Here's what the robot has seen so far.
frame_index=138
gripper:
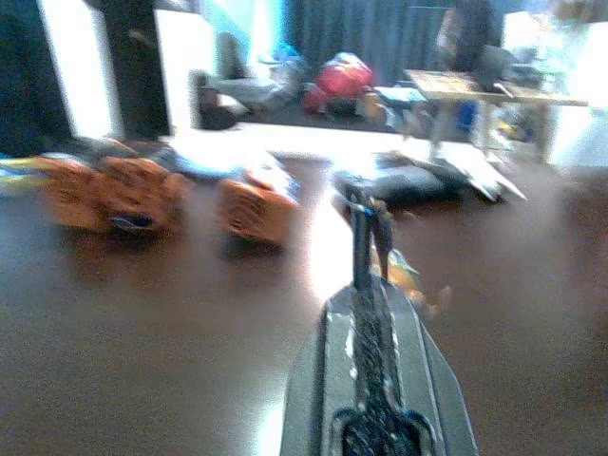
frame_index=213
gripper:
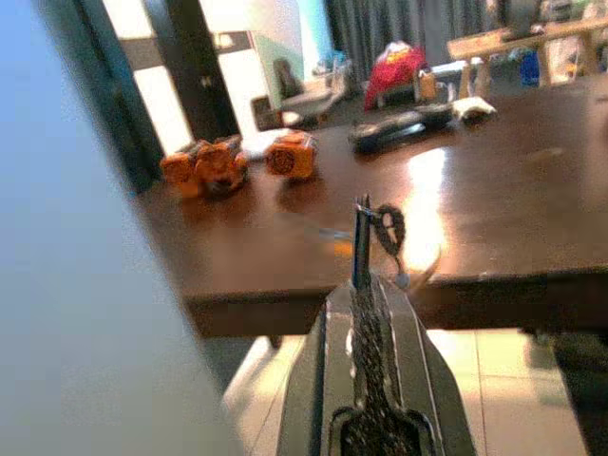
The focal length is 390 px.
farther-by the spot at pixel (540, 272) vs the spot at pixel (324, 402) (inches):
8.1
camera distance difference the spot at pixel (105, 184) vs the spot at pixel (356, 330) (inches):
6.9
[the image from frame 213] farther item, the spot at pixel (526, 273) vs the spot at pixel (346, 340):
spot at pixel (526, 273)
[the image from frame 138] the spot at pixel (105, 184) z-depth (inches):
15.2
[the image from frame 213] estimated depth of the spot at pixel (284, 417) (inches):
2.7
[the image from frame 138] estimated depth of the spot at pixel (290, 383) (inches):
3.0
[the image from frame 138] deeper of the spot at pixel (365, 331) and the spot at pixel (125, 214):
spot at pixel (125, 214)
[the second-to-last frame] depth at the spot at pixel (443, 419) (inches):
2.6
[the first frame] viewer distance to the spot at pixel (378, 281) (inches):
4.1
